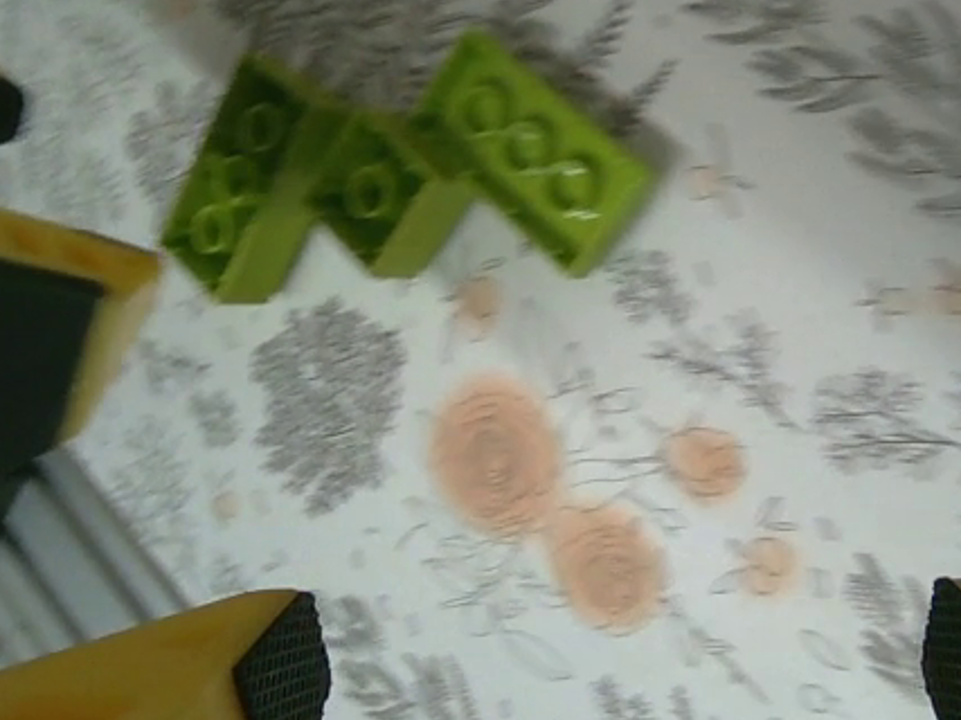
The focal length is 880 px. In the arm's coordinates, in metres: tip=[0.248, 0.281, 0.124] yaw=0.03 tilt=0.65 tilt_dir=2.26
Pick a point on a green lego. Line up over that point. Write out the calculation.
Green lego: pixel (534, 156)
Where the gripper would land: (832, 477)
Error right in the image: about -0.068 m
Error up in the image: about 0.077 m
Image right, in the arm's axes = (cos(yaw), sin(yaw)) = (cos(0.03), sin(0.03)) = (1.000, 0.030)
Image up, in the arm's axes = (-sin(yaw), cos(yaw)) = (-0.030, 1.000)
Move = error right * image right + error up * image up = -0.068 * (1.000, 0.030) + 0.077 * (-0.030, 1.000) = (-0.070, 0.075) m
Target = tip + move = (0.248, 0.281) + (-0.070, 0.075) = (0.178, 0.356) m
Length of the move = sqrt((-0.070)^2 + 0.075^2) = 0.103 m
Lined up before moving (within 0.02 m)? 0.103 >= 0.02, so no
